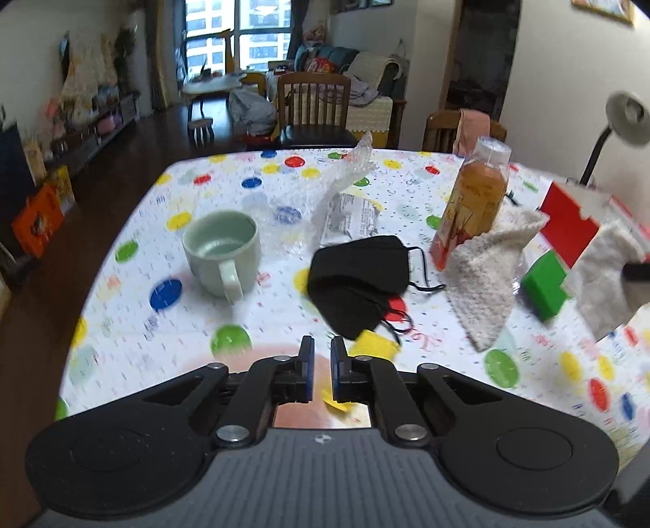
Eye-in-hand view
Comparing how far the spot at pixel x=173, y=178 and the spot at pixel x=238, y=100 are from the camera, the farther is the spot at pixel x=238, y=100.
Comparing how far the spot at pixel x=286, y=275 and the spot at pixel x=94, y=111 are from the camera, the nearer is the spot at pixel x=286, y=275.
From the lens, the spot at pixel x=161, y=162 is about 2.3m away.
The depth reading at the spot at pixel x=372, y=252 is 0.4m.
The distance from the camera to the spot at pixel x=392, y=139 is 2.0m.
